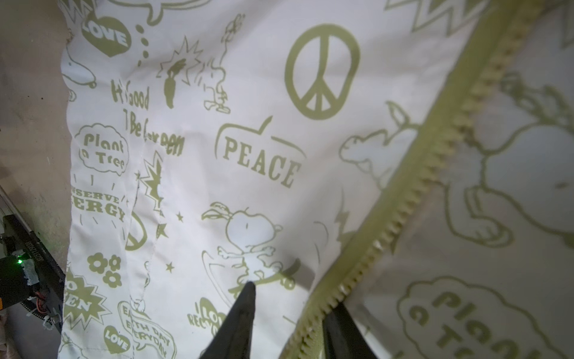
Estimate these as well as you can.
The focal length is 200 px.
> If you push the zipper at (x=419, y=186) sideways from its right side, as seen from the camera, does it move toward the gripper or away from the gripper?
toward the gripper
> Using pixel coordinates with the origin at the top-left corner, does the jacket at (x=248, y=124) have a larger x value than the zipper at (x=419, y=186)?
no
